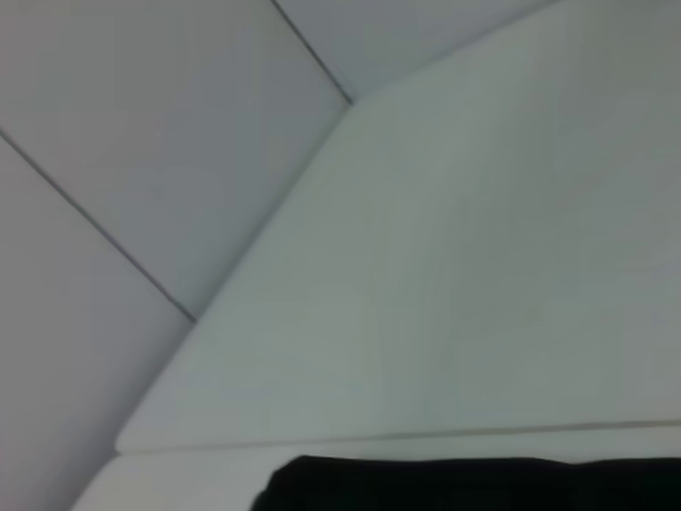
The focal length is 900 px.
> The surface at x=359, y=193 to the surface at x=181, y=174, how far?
Roughly 218 millimetres.
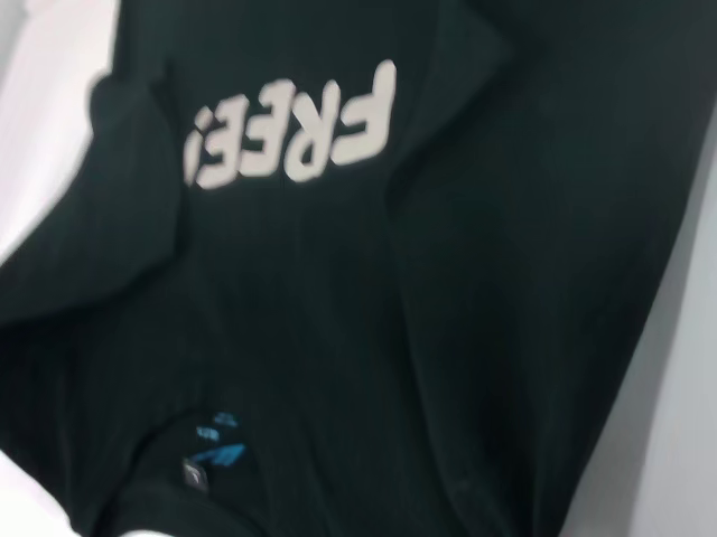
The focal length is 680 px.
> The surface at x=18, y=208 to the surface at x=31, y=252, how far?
Roughly 87 millimetres.
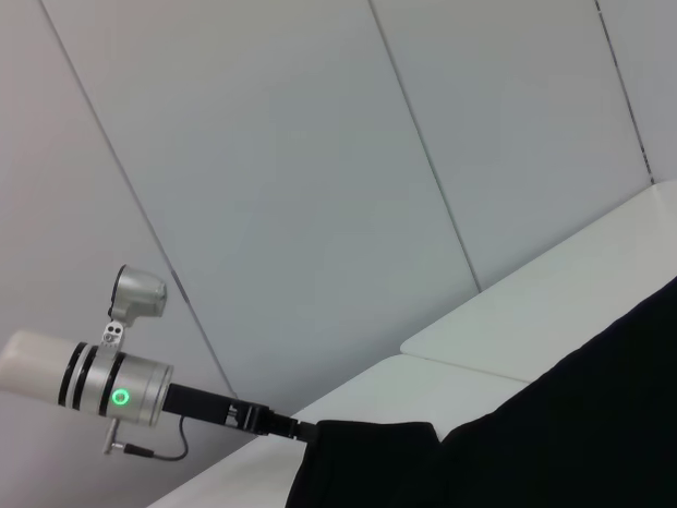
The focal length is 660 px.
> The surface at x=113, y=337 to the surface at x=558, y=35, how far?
Roughly 812 millimetres.
